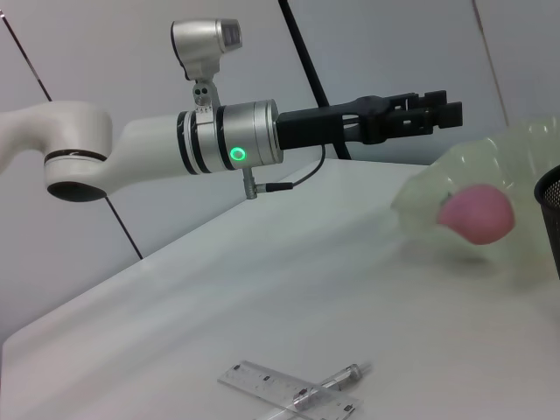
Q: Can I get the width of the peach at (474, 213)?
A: 55mm
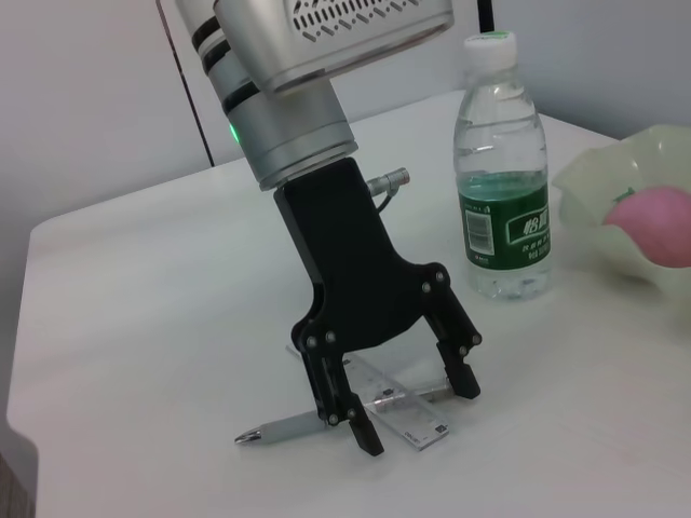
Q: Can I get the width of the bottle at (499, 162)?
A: 57mm
